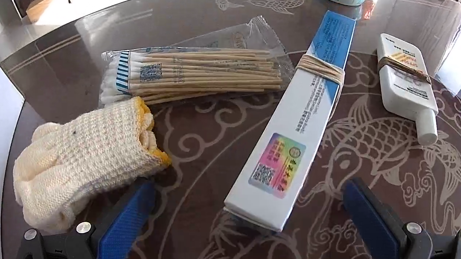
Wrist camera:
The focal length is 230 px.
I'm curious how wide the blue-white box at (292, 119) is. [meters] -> 0.024 meters
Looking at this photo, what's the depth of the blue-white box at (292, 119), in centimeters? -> 9.5 centimeters
